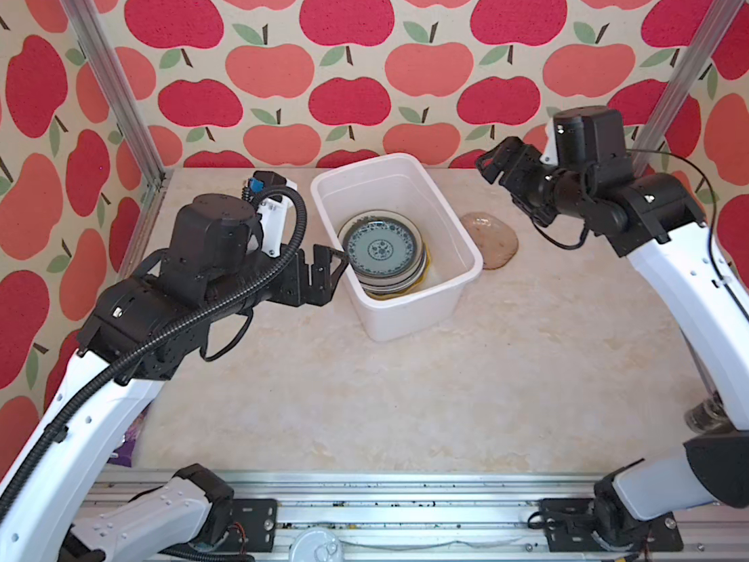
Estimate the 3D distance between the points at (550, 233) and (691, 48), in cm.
46.2
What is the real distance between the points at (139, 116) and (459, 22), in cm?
73.7
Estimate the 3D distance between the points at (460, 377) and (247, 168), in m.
0.728
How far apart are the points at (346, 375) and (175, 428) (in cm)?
30.4
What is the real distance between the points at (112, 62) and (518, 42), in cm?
83.5
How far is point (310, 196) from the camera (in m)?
0.955
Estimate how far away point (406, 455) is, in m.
0.824
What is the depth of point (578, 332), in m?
0.969
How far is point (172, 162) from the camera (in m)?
1.256
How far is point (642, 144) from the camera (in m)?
1.177
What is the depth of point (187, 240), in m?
0.436
